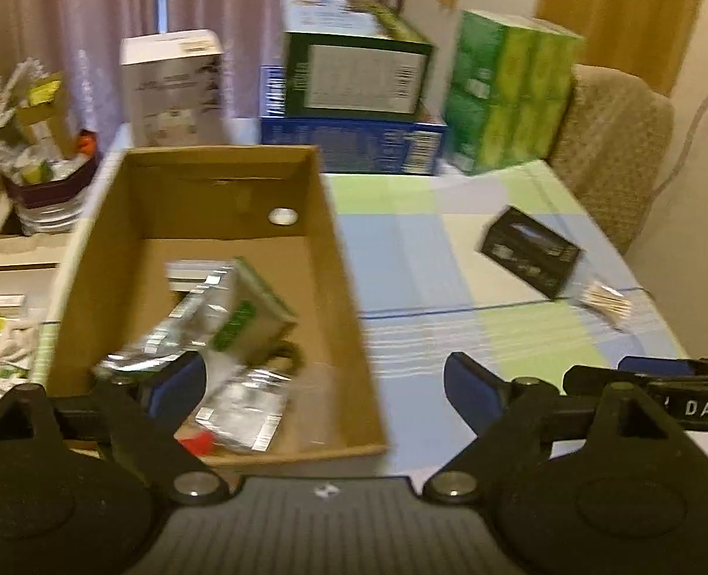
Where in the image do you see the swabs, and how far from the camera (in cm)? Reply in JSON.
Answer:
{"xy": [605, 300], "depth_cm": 51.3}

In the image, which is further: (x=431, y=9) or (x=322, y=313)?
(x=431, y=9)

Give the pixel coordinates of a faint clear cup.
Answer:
(320, 412)

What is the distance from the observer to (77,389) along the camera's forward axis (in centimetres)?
27.0

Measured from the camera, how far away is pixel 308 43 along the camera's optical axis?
1.613 ft

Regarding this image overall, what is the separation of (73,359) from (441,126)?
0.570 metres

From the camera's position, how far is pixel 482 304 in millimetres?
511

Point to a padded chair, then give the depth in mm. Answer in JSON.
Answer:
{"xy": [614, 156], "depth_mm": 886}

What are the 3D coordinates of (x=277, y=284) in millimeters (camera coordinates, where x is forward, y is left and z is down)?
(481, 85, -3)

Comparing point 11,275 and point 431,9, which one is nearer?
point 11,275

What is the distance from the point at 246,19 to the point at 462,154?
1.078m

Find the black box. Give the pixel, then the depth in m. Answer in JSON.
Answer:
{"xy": [529, 250], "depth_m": 0.521}

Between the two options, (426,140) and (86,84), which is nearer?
(426,140)

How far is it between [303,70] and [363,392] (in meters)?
0.424

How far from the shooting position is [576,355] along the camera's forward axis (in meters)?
0.472

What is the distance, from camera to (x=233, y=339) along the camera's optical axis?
1.226 ft

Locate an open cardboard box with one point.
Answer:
(338,291)

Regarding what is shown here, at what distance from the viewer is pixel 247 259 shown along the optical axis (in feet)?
1.641

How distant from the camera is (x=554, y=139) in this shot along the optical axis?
0.830 meters

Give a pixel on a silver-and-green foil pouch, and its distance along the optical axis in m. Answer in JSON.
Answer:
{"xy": [226, 321], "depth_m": 0.374}

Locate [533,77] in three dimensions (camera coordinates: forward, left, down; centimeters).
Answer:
(61.8, -30.2, -33.9)

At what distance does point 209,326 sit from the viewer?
36.7 centimetres

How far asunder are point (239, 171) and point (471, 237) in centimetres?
32.7
